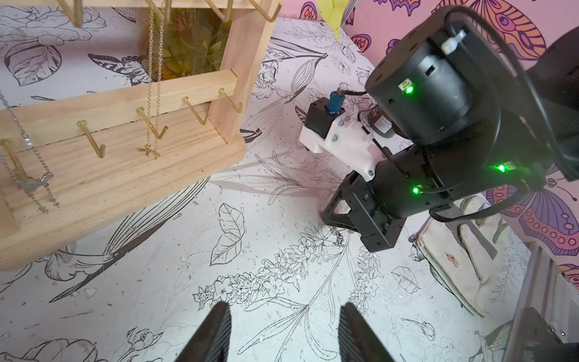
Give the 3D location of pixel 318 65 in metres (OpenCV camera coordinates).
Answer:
(0.064, -0.241, 0.546)

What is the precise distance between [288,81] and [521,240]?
0.645m

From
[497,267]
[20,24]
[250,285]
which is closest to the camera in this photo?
[250,285]

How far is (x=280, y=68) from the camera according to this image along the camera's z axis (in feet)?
1.557

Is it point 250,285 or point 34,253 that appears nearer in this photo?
point 34,253

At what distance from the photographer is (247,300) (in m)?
0.247

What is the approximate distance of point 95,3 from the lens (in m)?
0.125

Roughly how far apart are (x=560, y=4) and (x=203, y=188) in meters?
0.677

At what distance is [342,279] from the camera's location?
1.000 ft

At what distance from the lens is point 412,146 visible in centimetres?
22.9

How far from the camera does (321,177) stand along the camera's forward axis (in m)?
0.376

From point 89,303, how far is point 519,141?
331mm

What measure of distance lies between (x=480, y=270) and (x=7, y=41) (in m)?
0.707

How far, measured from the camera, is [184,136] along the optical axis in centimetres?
29.1

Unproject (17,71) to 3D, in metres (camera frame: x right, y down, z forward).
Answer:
(-0.288, -0.109, 0.256)

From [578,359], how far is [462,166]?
355mm

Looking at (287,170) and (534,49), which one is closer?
(287,170)

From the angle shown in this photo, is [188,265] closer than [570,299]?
Yes

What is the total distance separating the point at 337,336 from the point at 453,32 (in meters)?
0.272

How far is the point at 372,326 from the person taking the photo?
0.293 metres

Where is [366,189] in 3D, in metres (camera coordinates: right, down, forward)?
(0.075, 0.008, 0.246)

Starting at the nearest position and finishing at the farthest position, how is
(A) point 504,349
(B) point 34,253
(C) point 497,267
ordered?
1. (B) point 34,253
2. (A) point 504,349
3. (C) point 497,267

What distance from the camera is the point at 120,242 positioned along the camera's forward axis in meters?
0.223
